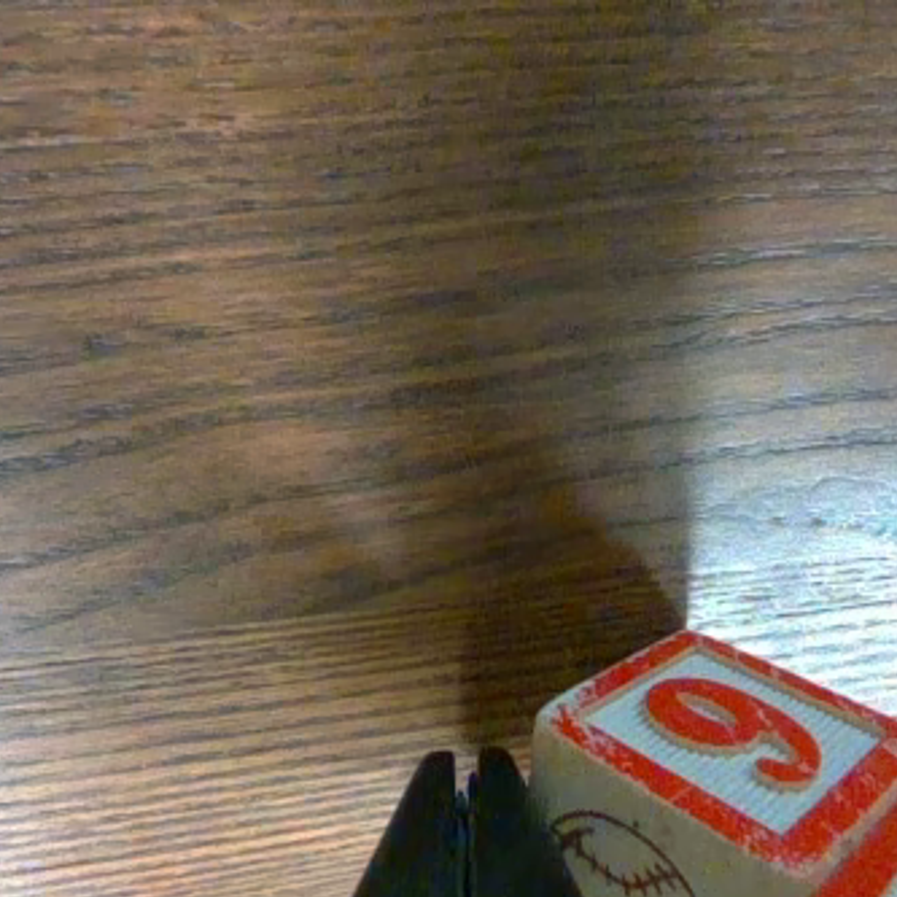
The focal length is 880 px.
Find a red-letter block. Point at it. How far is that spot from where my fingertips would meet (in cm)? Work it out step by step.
Where the fingertips would meet: at (470, 796), depth ≈ 9.5 cm
Red-letter block: at (720, 777), depth ≈ 8.0 cm
Ahead = object depth − fingertip depth = 8.0 − 9.5 = -1.5 cm
Right of the fingertips ≈ 2.3 cm
Down from the fingertips ≈ -0.7 cm
Straight-line distance = √(ahead² + right² + down²) = √((-1.5)² + 2.3² + (-0.7)²) = 2.8 cm
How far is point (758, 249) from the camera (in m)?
0.09
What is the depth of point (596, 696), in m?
0.09
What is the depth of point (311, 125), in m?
0.08
